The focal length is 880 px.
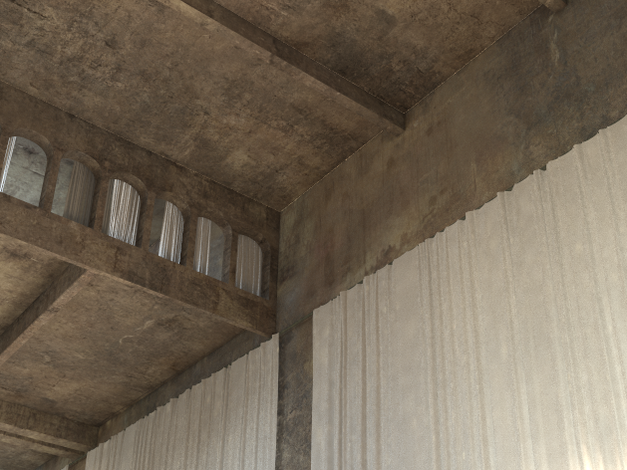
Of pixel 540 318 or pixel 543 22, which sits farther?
pixel 543 22

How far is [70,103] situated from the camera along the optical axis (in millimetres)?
14776

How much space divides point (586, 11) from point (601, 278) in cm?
411

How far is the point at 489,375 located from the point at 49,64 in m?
8.41

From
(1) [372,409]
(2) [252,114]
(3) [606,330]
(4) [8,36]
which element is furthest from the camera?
(2) [252,114]

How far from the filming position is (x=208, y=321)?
16287mm

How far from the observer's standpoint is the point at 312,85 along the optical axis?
13915 mm

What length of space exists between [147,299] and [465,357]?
6.63 metres

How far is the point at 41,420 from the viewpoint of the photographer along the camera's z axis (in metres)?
19.8

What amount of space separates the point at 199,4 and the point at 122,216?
4.04m

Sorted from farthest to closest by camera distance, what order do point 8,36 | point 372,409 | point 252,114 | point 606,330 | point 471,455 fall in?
point 252,114
point 8,36
point 372,409
point 471,455
point 606,330

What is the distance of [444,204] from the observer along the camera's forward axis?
13160 mm

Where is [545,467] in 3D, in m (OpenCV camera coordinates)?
(2.57, 2.57, 9.58)

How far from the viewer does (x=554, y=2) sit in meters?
12.6

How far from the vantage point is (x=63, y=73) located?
46.7 feet

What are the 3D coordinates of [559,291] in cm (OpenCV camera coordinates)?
(288, 67, 1041)

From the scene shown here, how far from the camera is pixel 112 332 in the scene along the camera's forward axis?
16.7 meters

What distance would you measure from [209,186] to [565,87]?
679 cm

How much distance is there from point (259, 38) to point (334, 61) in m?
1.31

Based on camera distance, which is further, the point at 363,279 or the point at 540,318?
the point at 363,279

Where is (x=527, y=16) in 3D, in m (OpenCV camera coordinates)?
(3.08, -3.11, 13.30)

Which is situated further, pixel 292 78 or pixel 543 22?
pixel 292 78

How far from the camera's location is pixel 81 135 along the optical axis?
14889 millimetres
